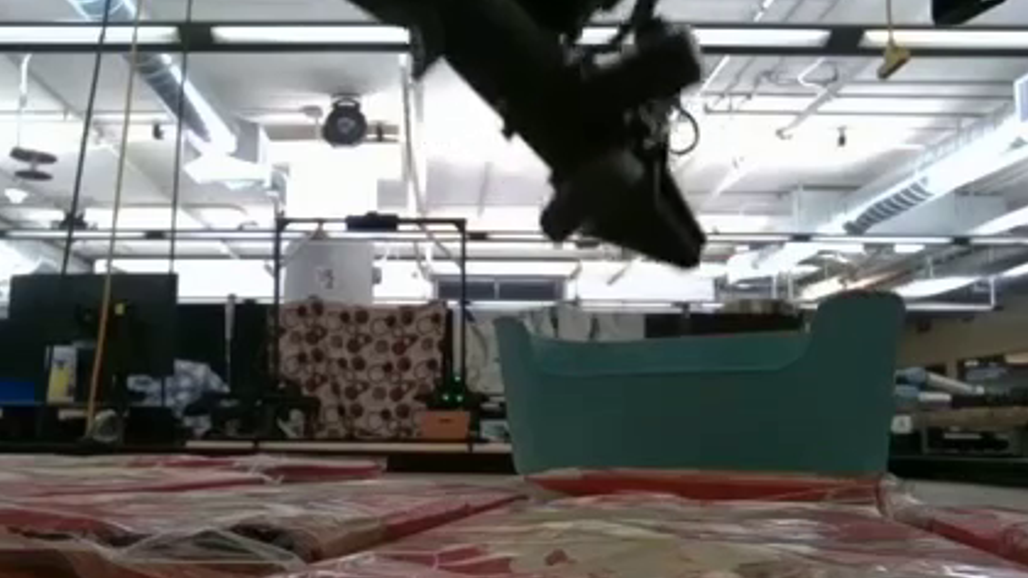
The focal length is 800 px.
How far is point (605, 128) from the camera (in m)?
0.459
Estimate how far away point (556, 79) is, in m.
0.461
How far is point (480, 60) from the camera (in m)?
0.467
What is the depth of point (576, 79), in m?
0.458
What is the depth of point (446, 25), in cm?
46.2
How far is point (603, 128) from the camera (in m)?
0.465
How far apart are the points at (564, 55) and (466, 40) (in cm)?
5.8
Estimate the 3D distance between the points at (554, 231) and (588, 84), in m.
0.094
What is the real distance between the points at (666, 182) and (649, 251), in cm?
6.0
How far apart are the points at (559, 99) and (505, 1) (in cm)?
6.4
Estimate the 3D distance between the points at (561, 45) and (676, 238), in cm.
13.2
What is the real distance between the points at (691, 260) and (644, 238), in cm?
3.2
